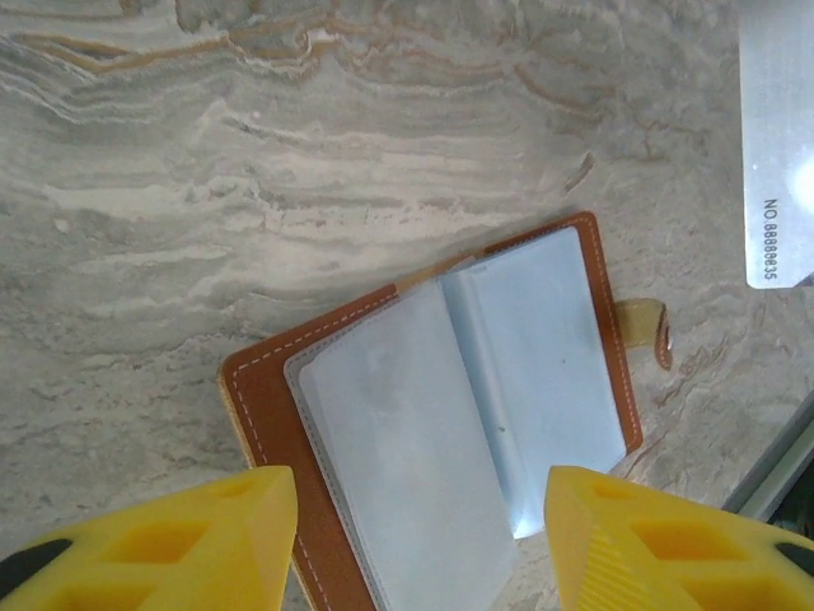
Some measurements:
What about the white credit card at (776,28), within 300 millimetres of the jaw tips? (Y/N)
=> Y
